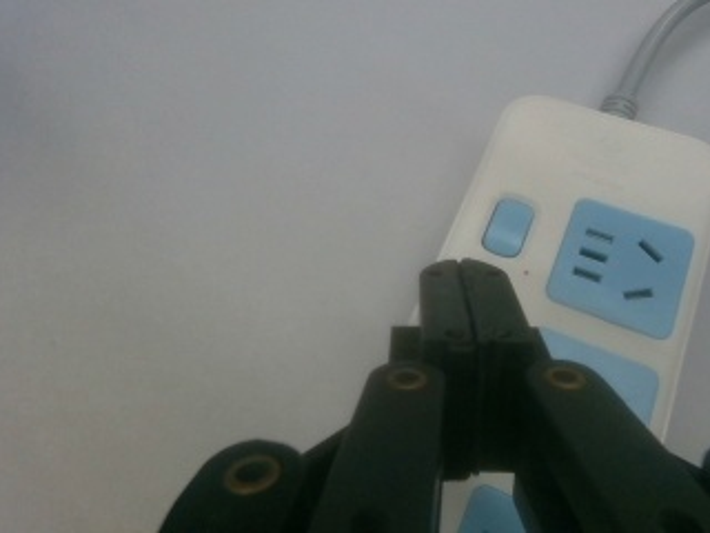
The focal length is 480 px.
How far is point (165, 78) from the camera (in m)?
0.211
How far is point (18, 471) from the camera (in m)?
0.154
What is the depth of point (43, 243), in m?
0.184
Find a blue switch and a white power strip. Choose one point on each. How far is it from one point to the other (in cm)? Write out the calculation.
Blue switch: pixel (506, 225), depth ≈ 14.2 cm
White power strip: pixel (602, 223), depth ≈ 14.0 cm
Gap across the image ≈ 2.7 cm
Depth gap = 14.2 - 14.0 = 0.2 cm
Total distance = √(gap across the image² + depth gap²) = √(2.7² + 0.2²) = 2.7 cm
